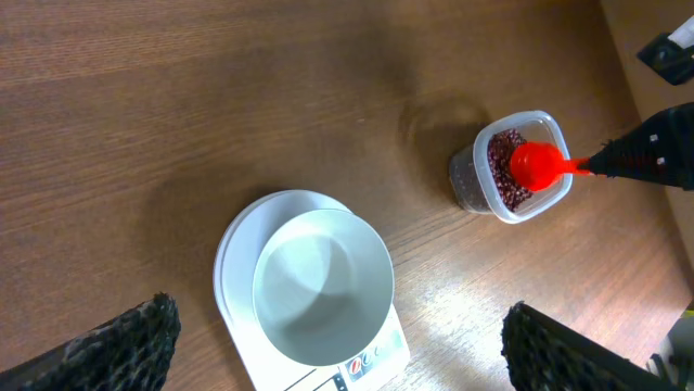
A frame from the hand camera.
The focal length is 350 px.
1. Which is nearest the camera out of the point at (278, 235) and the point at (453, 129)?
Going with the point at (278, 235).
2. What depth would a depth sensor at the camera report for the point at (115, 211) in cm?
I'd say 28.8 centimeters.
3. The scale at (241, 235): less than 43 centimeters from camera? Answer yes or no.
Yes.
4. Looking at this photo, what's the depth of the point at (474, 32) in cm?
About 52.8 centimeters.
5. Could you check if the bowl at (323, 287) is closer to the camera than 40 centimeters? Answer yes or no.
Yes.
6. Does the scoop at (534, 163) lie beyond 66 centimeters of the camera? Answer yes or no.
No.
